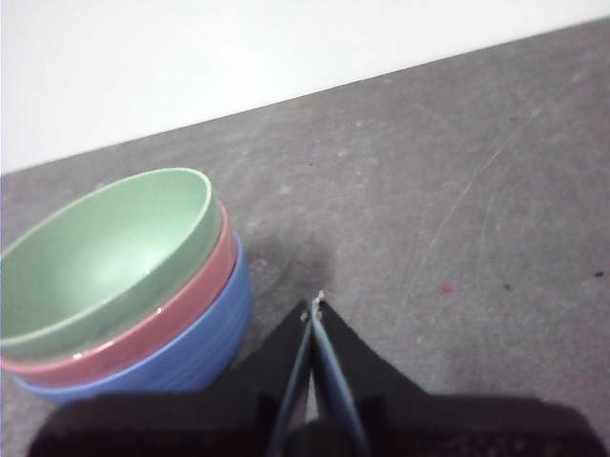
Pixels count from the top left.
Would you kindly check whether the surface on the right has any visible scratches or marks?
Yes, the dark surface has some light scratches and small marks.
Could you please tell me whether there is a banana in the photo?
No, there isn't.
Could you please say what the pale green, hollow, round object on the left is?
A bowl.
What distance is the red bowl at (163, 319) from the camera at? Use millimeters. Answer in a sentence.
As far as I can tell, the red bowl at (163, 319) is 212 mm from the camera.
